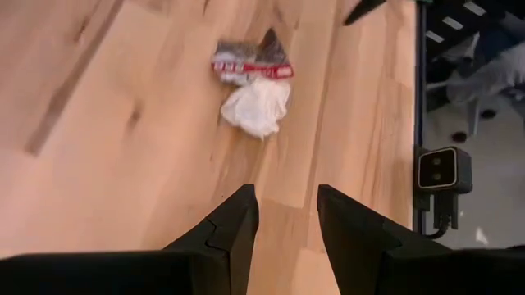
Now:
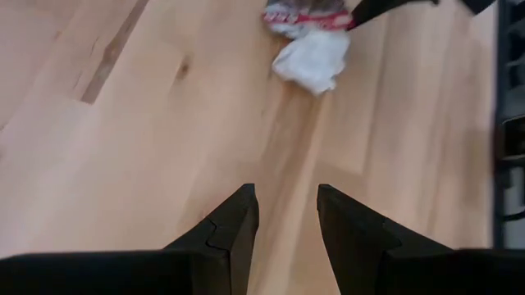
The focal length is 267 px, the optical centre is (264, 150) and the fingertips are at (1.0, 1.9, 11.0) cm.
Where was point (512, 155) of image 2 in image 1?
[426, 186]
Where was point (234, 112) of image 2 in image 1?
[184, 158]
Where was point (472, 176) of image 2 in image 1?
[398, 201]
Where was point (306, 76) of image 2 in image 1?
[252, 122]
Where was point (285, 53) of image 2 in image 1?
[232, 100]
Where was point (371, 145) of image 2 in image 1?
[312, 181]
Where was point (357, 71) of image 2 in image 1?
[298, 114]
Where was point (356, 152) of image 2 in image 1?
[299, 188]
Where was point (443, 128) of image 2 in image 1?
[374, 161]
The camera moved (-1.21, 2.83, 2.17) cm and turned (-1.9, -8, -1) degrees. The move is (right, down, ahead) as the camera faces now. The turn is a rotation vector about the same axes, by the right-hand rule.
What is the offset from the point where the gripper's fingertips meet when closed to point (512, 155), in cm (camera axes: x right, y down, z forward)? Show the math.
In image 1: (426, 186)
Lens distortion: small
Without the rotation = (426, 186) rotated by (1.9, 8, 1) degrees = (481, 184)
Disparity in x = 481 - 512 = -31 px
Pixels from centre = 481 - 264 = 217 px
Depth = (focal length * move right - pixels from centre * move ahead) / disparity = (267 * (-1.21) - 217 * 2.17) / (-31) = (-323.07 - 470.89) / (-31) = -793.96 / (-31) = 25.6 cm
Right of the camera ≈ 24.1 cm
Down from the camera ≈ 0.5 cm
Offset = (right, down, depth) - fingertips = (24.1, 0.5, 25.6) - (1.0, 1.9, 11.0) = (23.1, -1.4, 14.6) cm
Is that point where the fingertips would close? no
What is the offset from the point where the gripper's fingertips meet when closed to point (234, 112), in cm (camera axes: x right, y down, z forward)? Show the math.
In image 1: (184, 158)
Lens distortion: small
Without the rotation = (184, 158) rotated by (1.9, 8, 1) degrees = (223, 148)
Disparity in y = 148 - 112 = 36 px
Pixels from centre = 148 - 150 = -2 px
Depth = (focal length * move down - pixels from centre * move ahead) / disparity = (267 * 2.83 - (-2) * 2.17) / 36 = (755.61 - (-4.34)) / 36 = 759.95 / 36 = 21.1 cm
Right of the camera = (x - centre x) * depth / focal length = (234 - 264) * 21.1 / 267 = -2.4 cm
Down from the camera = (y - centre y) * depth / focal length = (112 - 150) * 21.1 / 267 = -3.0 cm
Offset = (right, down, depth) - fingertips = (-2.4, -3.0, 21.1) - (1.0, 1.9, 11.0) = (-3.4, -4.9, 10.1) cm
Is that point where the fingertips would close? no
